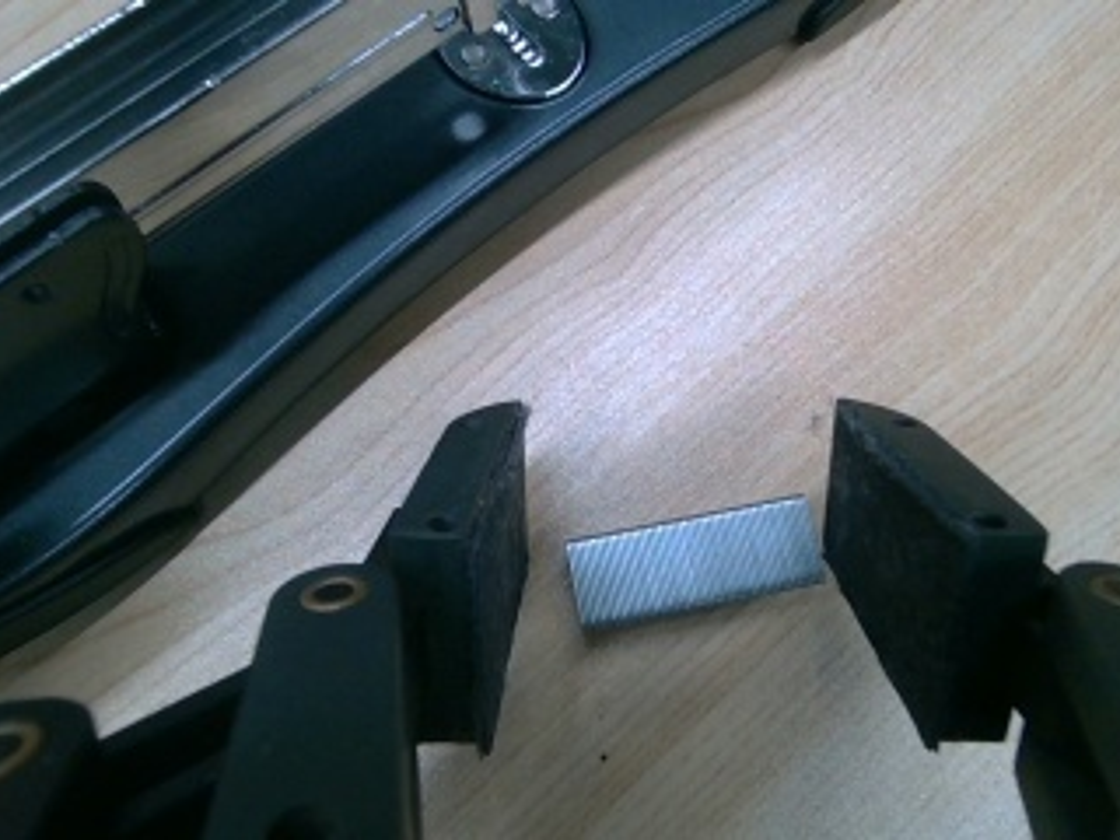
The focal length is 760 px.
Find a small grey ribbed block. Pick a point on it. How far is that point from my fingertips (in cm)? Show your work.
Where the fingertips would meet: pixel (664, 470), depth ≈ 11.4 cm
Small grey ribbed block: pixel (677, 568), depth ≈ 11.3 cm
Forward = object depth − fingertip depth = 11.3 − 11.4 = -0.1 cm
Right of the fingertips ≈ 0.2 cm
Down from the fingertips ≈ 1.5 cm
Distance = √(forward² + right² + down²) = √((-0.1)² + 0.2² + 1.5²) = 1.5 cm
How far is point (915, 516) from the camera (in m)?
0.075
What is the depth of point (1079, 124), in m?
0.135
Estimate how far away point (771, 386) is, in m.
0.122
